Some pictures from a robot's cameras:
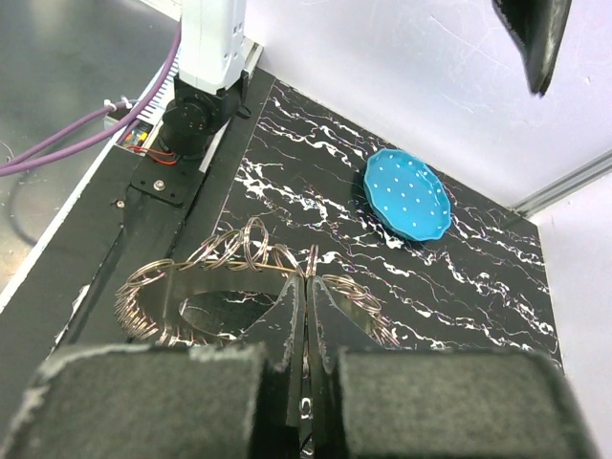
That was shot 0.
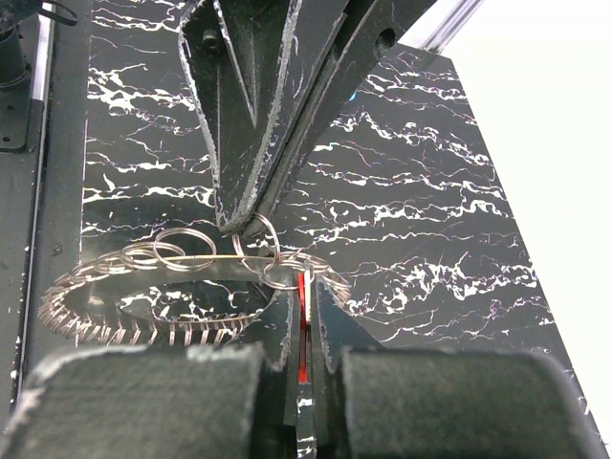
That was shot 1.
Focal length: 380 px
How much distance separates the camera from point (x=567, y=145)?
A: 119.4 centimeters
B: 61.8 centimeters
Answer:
B
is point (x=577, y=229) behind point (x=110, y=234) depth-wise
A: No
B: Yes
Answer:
B
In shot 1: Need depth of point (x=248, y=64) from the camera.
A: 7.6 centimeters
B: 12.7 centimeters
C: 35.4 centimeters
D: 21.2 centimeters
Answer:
B
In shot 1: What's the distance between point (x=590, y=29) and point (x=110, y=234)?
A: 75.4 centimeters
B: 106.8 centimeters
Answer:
A
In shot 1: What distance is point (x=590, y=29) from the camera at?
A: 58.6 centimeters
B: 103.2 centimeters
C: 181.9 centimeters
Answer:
A
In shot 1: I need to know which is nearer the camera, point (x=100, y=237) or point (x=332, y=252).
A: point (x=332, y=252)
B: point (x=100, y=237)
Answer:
B
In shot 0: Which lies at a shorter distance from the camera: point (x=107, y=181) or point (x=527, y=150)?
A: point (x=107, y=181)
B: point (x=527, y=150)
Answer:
A
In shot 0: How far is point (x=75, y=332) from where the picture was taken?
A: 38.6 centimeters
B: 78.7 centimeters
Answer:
A
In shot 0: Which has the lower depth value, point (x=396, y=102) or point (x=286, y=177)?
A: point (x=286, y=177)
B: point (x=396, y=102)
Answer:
A
